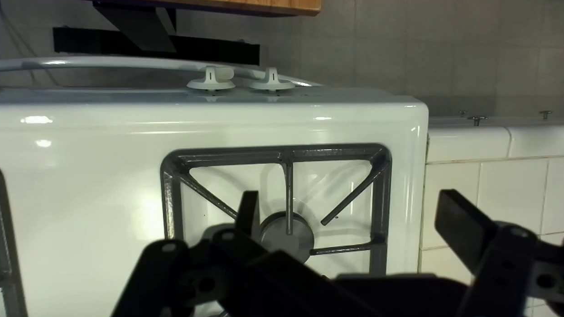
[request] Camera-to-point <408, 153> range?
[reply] ~387 millimetres.
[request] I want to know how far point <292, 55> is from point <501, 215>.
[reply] ~902 millimetres.
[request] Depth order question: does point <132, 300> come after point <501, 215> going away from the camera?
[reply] No.
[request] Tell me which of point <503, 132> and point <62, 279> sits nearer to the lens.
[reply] Point <62, 279>.
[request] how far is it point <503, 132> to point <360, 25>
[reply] ~917 millimetres.
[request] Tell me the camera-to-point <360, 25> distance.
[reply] ~1211 millimetres.
